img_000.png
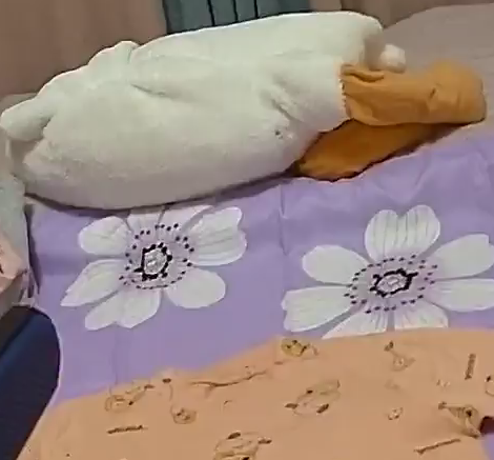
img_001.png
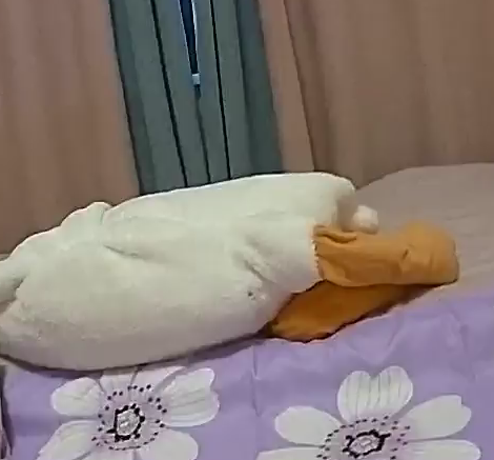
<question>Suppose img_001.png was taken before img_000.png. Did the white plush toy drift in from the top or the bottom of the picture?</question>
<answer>The bottom.</answer>
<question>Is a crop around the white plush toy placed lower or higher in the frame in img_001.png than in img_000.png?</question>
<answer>Lower.</answer>
